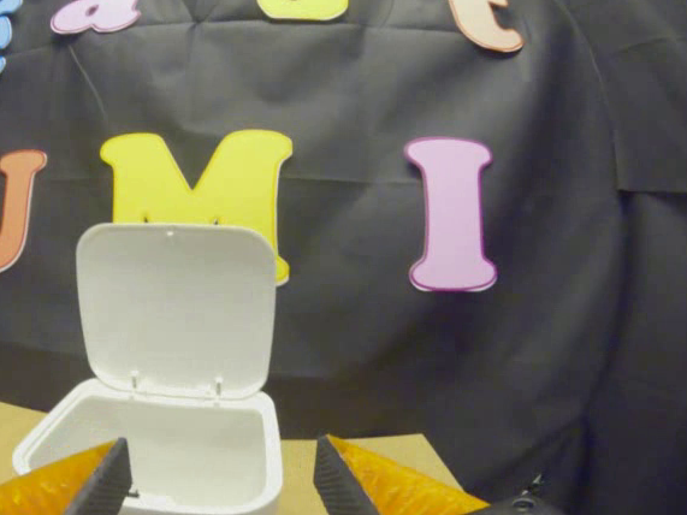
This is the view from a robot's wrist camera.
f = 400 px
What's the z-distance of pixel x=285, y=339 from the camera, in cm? 61.6 centimeters
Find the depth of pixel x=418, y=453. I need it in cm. 64.9 centimeters
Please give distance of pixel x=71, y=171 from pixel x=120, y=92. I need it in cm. 19.8 centimeters
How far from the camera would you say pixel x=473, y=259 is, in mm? 627 millimeters
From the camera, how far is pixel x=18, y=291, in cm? 51.9 centimeters
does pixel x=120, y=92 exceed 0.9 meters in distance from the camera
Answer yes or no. no
